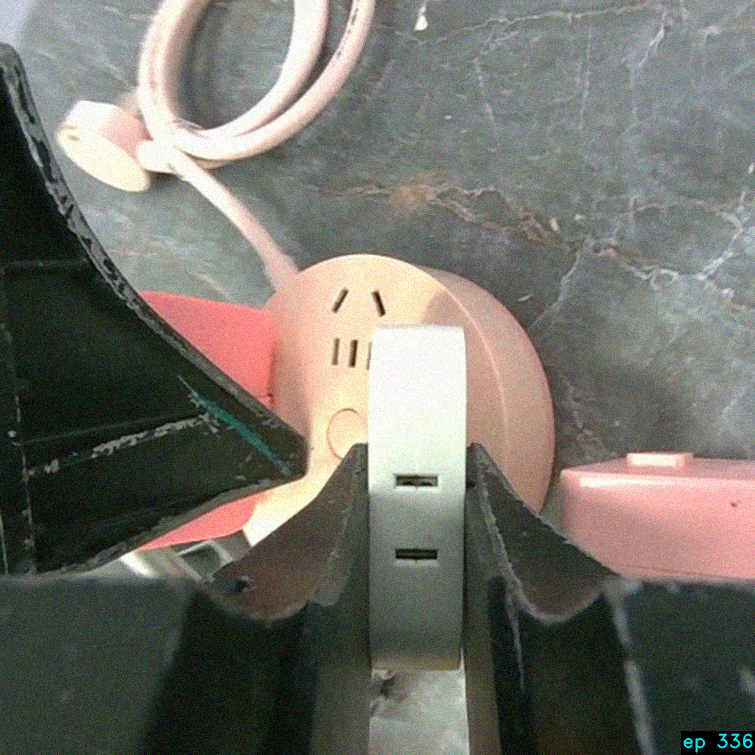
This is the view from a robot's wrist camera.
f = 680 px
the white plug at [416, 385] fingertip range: 3.7 cm.
